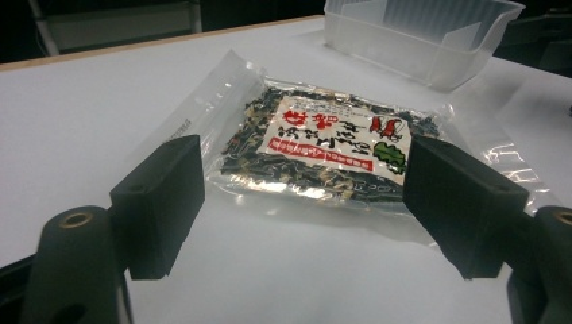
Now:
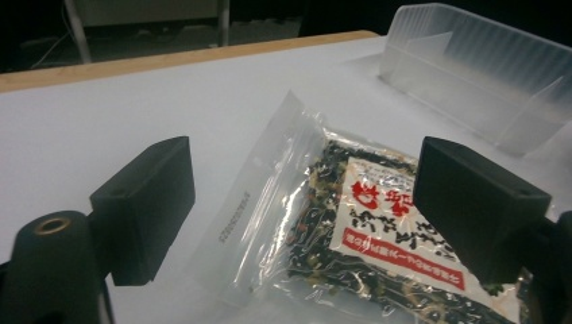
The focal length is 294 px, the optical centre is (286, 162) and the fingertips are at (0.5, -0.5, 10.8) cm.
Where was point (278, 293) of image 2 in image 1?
[214, 188]
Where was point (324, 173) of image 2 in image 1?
[259, 106]
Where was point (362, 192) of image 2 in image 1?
[291, 116]
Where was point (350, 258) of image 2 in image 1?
[273, 156]
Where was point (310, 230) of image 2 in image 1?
[242, 142]
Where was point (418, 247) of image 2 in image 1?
[336, 147]
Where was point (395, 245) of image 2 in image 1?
[316, 146]
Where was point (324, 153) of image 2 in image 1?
[263, 95]
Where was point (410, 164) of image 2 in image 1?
[339, 96]
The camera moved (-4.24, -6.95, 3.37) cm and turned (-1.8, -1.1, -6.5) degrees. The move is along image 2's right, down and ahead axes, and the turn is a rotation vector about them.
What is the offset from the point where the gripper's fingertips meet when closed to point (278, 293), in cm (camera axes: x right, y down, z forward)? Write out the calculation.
Match in image 1: (214, 188)
Lens distortion: small
Without the rotation = (214, 188) rotated by (1.8, 1.1, 6.5) degrees = (218, 171)
Shift in y = 171 - 293 = -122 px
Pixels from centre = 171 - 162 = 9 px
Depth = (focal length * move down - pixels from centre * move ahead) / shift = (294 * (-6.95) - 9 * 3.37) / (-122) = (-2043.3 - 30.33) / (-122) = -2073.63 / (-122) = 17.0 cm
Right of the camera = (x - centre x) * depth / focal length = (278 - 286) * 17.0 / 294 = -0.5 cm
Down from the camera = (y - centre y) * depth / focal length = (293 - 162) * 17.0 / 294 = 7.6 cm
From the fingertips = (right, down, depth) - fingertips = (-0.5, 7.6, 17.0) - (0.5, -0.5, 10.8) = (-1.0, 8.1, 6.2) cm
Between the fingers? no
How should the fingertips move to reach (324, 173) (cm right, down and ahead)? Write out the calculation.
Match in image 1: (259, 106)
Lens distortion: small
Without the rotation = (259, 106) rotated by (1.8, 1.1, 6.5) degrees = (272, 94)
Shift in y = 94 - 173 = -79 px
Pixels from centre = 94 - 162 = -68 px
Depth = (focal length * move down - pixels from centre * move ahead) / shift = (294 * (-6.95) - (-68) * 3.37) / (-79) = (-2043.3 - (-229.16)) / (-79) = -1814.14 / (-79) = 23.0 cm
Right of the camera = (x - centre x) * depth / focal length = (324 - 286) * 23.0 / 294 = 3.0 cm
Down from the camera = (y - centre y) * depth / focal length = (173 - 162) * 23.0 / 294 = 0.9 cm
From the fingertips = (right, down, depth) - fingertips = (3.0, 0.9, 23.0) - (0.5, -0.5, 10.8) = (2.5, 1.4, 12.2) cm
Between the fingers? no
